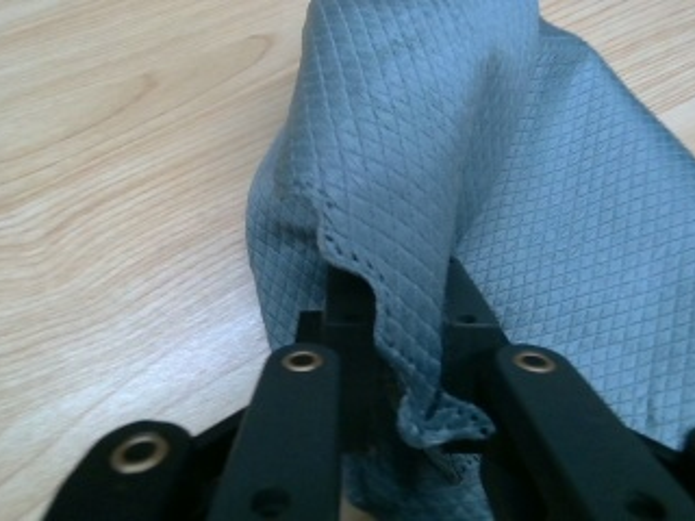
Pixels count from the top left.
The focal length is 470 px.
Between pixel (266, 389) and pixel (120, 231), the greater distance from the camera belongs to pixel (120, 231).
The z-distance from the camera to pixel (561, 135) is 13.0 centimetres.
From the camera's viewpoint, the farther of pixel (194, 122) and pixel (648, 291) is pixel (194, 122).
